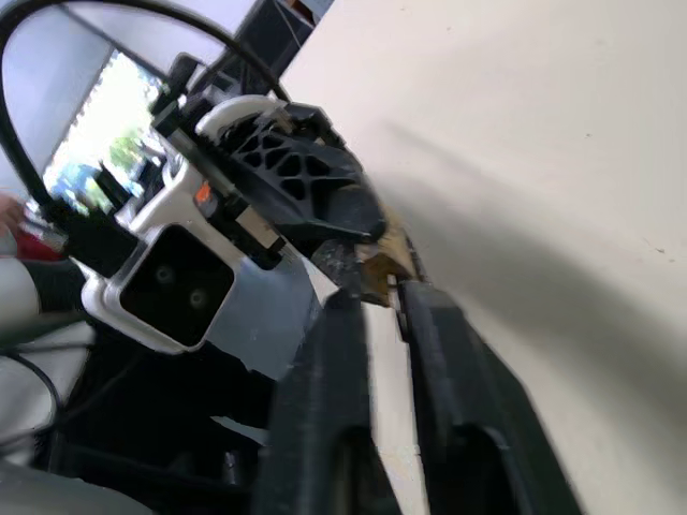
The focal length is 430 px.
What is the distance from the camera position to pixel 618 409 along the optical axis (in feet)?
0.489

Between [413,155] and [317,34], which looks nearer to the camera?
[413,155]

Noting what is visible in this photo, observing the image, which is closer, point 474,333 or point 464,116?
point 474,333

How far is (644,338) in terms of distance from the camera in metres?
0.151

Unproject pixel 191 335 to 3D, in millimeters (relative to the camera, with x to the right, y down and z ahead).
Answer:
(-57, 31, 166)

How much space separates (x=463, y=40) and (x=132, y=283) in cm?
26.8

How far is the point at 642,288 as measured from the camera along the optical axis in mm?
157

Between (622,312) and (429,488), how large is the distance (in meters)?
0.133

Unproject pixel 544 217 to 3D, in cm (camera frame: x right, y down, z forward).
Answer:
(9.8, -1.9, 20.0)

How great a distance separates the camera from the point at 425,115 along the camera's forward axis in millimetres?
296

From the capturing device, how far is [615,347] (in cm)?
15.7

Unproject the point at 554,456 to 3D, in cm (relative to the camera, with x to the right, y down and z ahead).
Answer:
(3.1, 2.8, 6.0)

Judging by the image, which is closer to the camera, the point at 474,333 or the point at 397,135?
the point at 474,333

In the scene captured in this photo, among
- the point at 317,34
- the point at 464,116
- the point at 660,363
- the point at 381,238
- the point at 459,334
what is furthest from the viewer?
the point at 317,34

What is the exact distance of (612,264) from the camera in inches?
6.65

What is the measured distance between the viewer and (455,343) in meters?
0.070

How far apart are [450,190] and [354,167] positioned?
150mm

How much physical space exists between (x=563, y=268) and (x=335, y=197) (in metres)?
0.124

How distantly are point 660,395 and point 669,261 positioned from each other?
0.159 feet

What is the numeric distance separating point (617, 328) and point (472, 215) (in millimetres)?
94

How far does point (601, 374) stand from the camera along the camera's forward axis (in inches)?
6.20

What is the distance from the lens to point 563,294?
180 millimetres

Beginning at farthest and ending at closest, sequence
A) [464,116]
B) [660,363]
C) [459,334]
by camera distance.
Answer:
1. [464,116]
2. [660,363]
3. [459,334]
